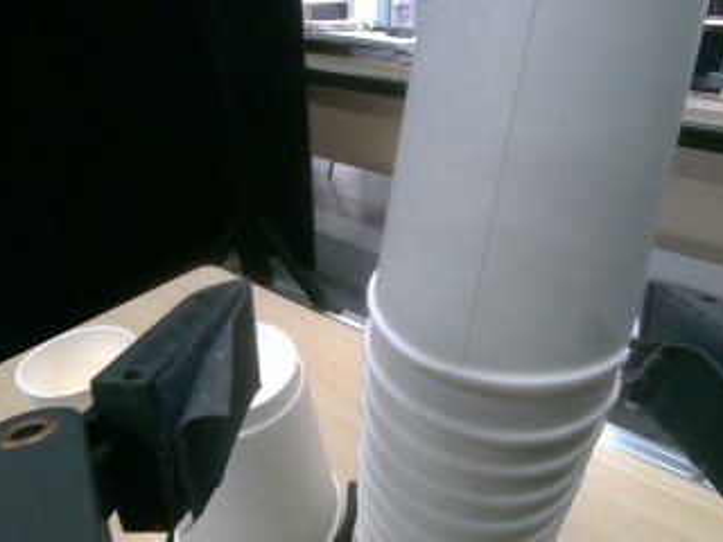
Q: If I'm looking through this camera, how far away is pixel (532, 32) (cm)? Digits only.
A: 10.1
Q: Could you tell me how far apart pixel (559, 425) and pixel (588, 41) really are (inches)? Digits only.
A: 3.9
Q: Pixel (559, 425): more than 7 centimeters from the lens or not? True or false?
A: True.
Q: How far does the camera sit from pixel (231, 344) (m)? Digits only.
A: 0.084
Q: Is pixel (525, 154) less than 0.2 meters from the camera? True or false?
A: True.
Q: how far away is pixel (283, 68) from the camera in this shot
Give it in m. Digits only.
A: 1.418
